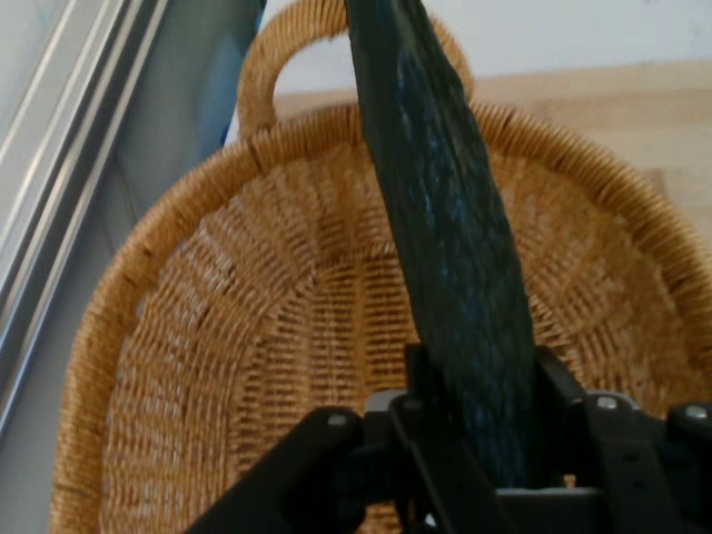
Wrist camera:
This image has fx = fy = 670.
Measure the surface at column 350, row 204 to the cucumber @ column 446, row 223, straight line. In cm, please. ~20.3 cm
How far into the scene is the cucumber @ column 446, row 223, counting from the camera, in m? The depth is 0.155 m.
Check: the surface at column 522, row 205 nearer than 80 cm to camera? yes
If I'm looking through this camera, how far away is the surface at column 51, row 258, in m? Maybe 0.476 m.
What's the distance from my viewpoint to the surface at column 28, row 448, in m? Roughly 0.477 m from the viewpoint.
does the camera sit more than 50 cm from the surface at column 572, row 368 no
